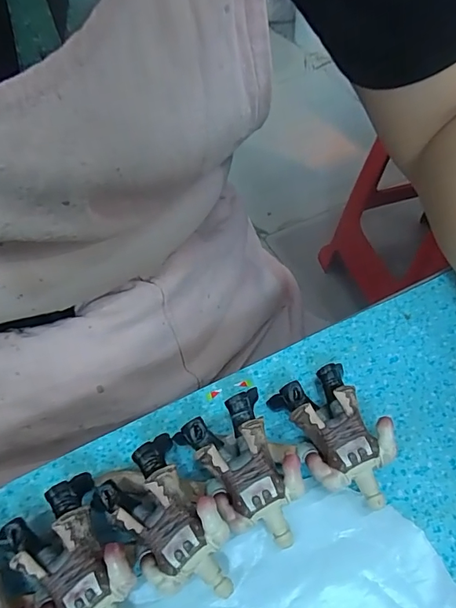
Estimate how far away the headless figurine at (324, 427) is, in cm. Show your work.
Edge pixels: (293, 381), (377, 509)
True size ≈ 6.4 cm
Apparent size = sqrt((377 - 293)^2 + (509 - 381)^2) = 153 px
Focal length ≈ 450 px
Depth = focal length * true size / apparent size = 450 * 6.4 / 153 = 18.8 cm
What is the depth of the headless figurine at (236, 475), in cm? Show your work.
Edge pixels: (199, 417), (282, 548)
True size ≈ 6.1 cm
Apparent size = sqrt((282 - 199)^2 + (548 - 417)^2) = 155 px
Depth = focal length * true size / apparent size = 450 * 6.1 / 155 = 17.7 cm
